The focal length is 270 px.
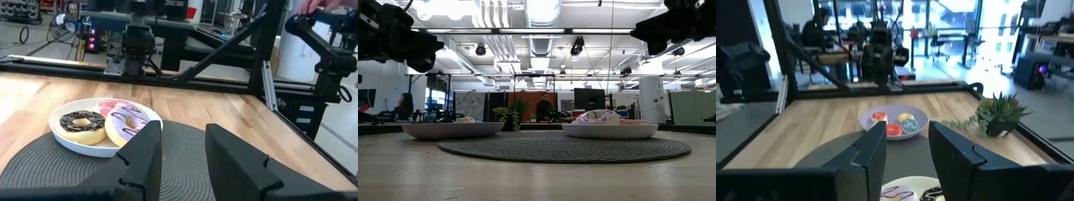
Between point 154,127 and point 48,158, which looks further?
point 48,158

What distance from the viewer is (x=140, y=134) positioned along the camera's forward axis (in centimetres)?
9.1

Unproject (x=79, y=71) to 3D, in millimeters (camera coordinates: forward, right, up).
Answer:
(770, -291, 85)

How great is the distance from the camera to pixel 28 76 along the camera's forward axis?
716 millimetres

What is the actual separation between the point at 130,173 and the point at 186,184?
34.8 centimetres

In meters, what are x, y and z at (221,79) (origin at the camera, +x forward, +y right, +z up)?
(0.879, 0.135, 0.071)

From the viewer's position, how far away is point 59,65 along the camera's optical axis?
0.792m

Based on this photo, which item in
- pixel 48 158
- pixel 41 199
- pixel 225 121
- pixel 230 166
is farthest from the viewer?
pixel 225 121

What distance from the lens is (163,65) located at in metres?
1.159

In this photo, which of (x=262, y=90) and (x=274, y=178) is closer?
(x=274, y=178)

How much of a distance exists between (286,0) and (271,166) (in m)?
0.800

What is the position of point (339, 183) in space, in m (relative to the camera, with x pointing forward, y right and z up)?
(0.463, 0.262, -0.135)

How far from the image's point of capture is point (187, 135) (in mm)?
542

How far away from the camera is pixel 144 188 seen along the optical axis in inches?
2.34

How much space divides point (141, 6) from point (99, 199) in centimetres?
53.5

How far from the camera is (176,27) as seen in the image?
1.103 metres

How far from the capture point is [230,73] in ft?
2.905

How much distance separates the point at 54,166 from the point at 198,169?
0.710 feet

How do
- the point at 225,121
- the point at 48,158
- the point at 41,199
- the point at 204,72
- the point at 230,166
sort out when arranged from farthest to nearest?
the point at 204,72, the point at 225,121, the point at 48,158, the point at 230,166, the point at 41,199

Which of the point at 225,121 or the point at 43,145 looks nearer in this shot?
the point at 43,145

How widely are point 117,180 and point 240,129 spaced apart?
0.565m

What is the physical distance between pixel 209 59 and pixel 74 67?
40.5cm

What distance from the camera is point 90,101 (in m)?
0.532
